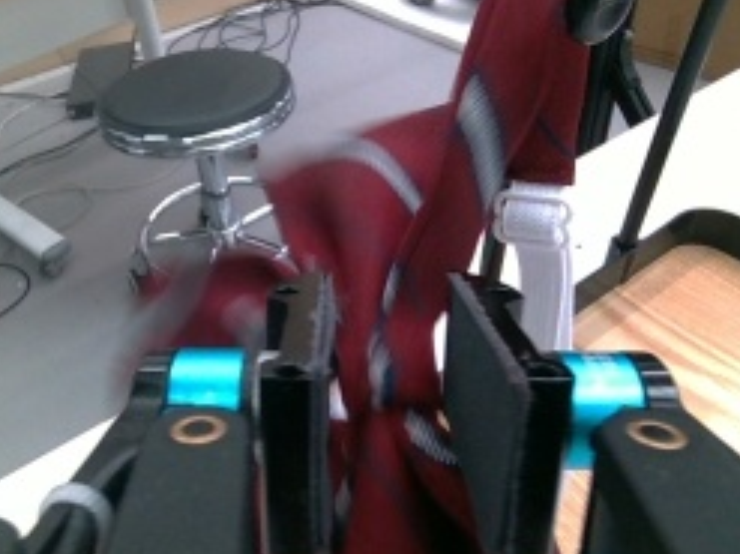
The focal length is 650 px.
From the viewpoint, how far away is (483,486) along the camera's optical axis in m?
0.082

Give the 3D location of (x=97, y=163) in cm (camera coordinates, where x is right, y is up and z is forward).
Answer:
(-74.4, 31.0, 172.6)

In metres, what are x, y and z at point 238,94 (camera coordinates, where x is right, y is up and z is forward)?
(-0.203, 0.280, 0.992)

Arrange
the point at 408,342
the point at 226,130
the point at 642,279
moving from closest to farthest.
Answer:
the point at 408,342 → the point at 642,279 → the point at 226,130

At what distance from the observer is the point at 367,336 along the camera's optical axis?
0.342ft

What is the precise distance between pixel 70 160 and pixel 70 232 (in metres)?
0.365

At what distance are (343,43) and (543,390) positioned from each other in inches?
93.39

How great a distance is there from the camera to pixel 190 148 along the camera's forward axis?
93.0 cm

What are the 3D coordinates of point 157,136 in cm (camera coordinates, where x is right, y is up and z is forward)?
(-30.7, 20.3, 92.1)

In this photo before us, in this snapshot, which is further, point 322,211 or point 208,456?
point 322,211

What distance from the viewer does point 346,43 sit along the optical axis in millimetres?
2293

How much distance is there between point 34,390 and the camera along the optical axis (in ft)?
3.692

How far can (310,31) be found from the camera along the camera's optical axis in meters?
2.399

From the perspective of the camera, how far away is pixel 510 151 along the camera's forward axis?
127 mm

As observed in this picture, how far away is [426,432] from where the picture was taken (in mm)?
98

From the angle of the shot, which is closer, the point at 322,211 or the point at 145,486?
the point at 145,486

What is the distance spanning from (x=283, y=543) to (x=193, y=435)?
0.020 meters

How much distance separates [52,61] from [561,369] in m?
2.494

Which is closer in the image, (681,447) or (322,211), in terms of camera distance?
(681,447)

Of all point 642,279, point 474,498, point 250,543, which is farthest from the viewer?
point 642,279

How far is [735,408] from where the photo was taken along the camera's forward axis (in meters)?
0.255

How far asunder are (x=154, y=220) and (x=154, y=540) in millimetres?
1532

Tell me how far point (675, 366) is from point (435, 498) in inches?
8.45
